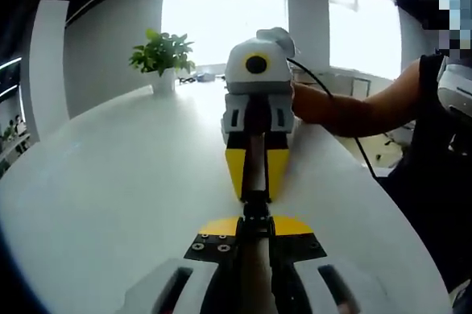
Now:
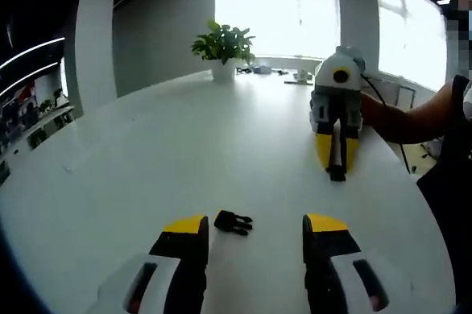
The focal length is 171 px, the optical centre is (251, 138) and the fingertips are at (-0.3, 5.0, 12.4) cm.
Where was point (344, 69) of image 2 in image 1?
[260, 54]
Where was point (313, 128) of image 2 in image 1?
[225, 141]
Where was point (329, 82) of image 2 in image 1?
[243, 75]
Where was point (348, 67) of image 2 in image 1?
[266, 50]
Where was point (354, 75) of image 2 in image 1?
[276, 60]
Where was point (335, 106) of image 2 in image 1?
[254, 108]
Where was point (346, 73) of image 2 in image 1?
[264, 59]
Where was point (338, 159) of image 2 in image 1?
[261, 180]
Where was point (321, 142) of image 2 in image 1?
[232, 160]
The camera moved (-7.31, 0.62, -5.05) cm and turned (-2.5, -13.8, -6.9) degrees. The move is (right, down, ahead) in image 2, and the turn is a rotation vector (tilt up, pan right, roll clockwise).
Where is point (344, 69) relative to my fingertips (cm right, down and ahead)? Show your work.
Same point in image 1: (260, 54)
Lens distortion: too large to triangulate
Depth ≈ 21.6 cm
Right of the camera ≈ 14.0 cm
Down from the camera ≈ -10.4 cm
Offset = (right, down, depth) - fingertips = (14.0, -10.4, 21.6) - (-0.3, 5.0, 12.4) = (14.3, -15.4, 9.2) cm
If I closed now, would that point be between the fingertips? no
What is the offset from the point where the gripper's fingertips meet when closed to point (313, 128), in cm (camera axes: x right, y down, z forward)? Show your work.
Same point in image 1: (225, 141)
Lens distortion: too large to triangulate
Depth ≈ 25.3 cm
Right of the camera ≈ 9.6 cm
Down from the camera ≈ -1.6 cm
Offset = (right, down, depth) - fingertips = (9.6, -1.6, 25.3) - (-0.3, 5.0, 12.4) = (9.9, -6.6, 12.9) cm
If I closed now, would that point be between the fingertips? no
